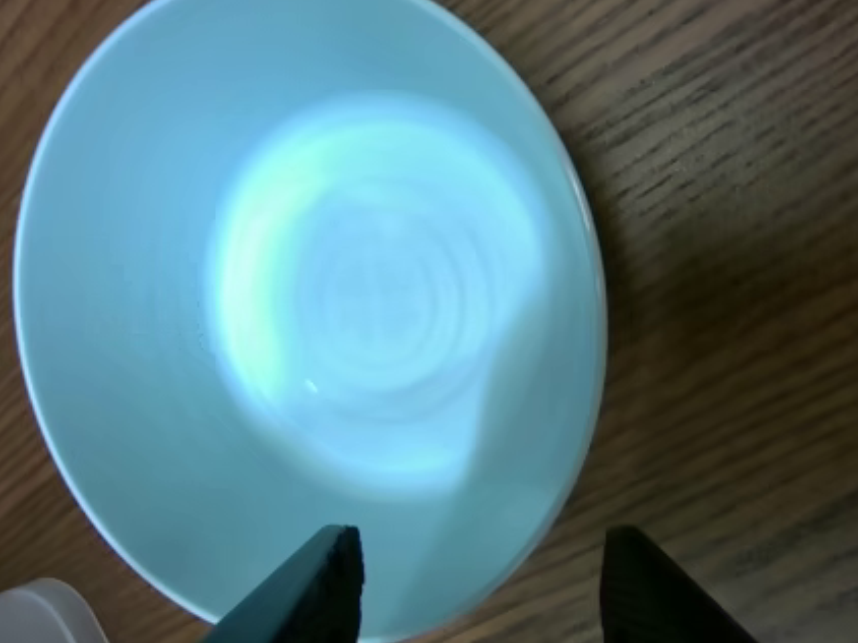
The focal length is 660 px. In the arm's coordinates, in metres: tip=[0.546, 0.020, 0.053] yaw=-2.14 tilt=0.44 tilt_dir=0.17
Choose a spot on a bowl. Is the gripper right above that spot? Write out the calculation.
Bowl: pixel (314, 283)
Where the gripper would land: (506, 511)
Gap right in the picture ~ -0.059 m
Gap up in the picture ~ 0.037 m
Picture right, in the arm's axes = (cos(yaw), sin(yaw)) = (cos(-2.14), sin(-2.14)) = (-0.539, -0.842)
Picture up, in the arm's axes = (-sin(yaw), cos(yaw)) = (0.842, -0.539)
Move = gap right * picture right + gap up * picture up = -0.059 * (-0.539, -0.842) + 0.037 * (0.842, -0.539) = (0.063, 0.030) m
Target = tip + move = (0.546, 0.020) + (0.063, 0.030) = (0.609, 0.050) m
Distance to move = sqrt(0.063**2 + 0.030**2) = 0.070 m
Lined up (within 0.02 m)? 0.070 >= 0.02, so no
